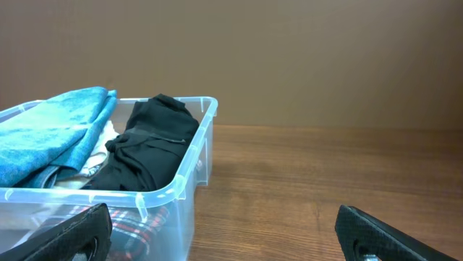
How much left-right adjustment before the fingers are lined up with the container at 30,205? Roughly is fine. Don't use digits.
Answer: eight inches left
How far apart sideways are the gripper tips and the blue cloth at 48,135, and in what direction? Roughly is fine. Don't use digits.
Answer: ten inches left
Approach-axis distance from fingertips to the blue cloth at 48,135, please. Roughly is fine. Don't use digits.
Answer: nine inches
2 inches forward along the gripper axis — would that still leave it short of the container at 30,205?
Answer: yes
